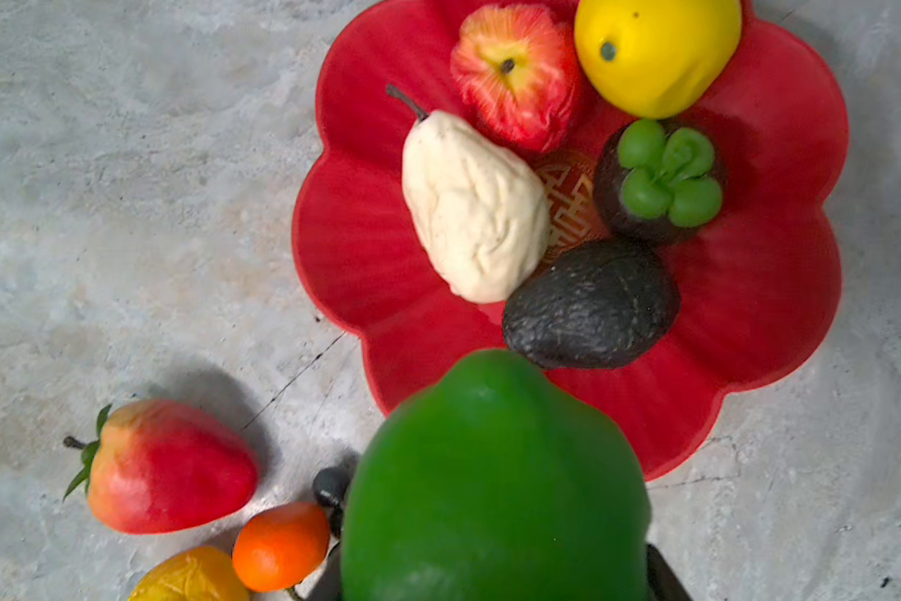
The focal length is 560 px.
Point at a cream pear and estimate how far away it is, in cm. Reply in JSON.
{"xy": [474, 209], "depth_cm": 23.8}
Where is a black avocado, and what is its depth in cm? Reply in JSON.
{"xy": [593, 304], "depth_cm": 23.7}
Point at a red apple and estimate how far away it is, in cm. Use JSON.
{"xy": [515, 73], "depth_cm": 24.8}
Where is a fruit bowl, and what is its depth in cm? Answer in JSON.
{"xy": [367, 250], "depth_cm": 27.8}
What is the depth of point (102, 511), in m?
0.26
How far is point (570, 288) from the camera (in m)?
0.24
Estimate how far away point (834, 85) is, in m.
0.25
